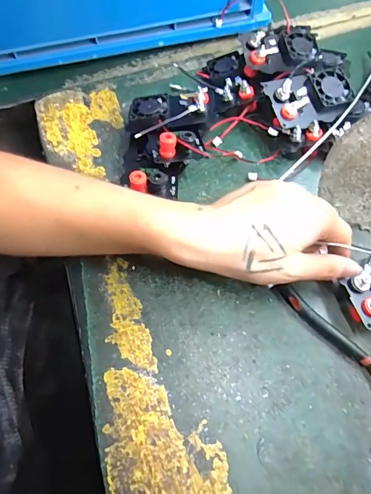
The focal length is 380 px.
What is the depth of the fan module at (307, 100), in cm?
39.0
